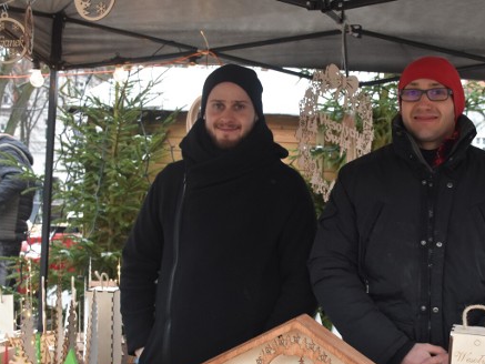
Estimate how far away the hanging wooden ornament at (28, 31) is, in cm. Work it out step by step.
Opposite edges: (28, 0), (28, 56)
Actual span ≈ 20.3 cm
Span in pixels = 56 - 0 = 56 px
Focal length ≈ 670 px
Depth = focal length × actual span / span in pixels = 670 × 20.3 / 56 = 242.9 cm
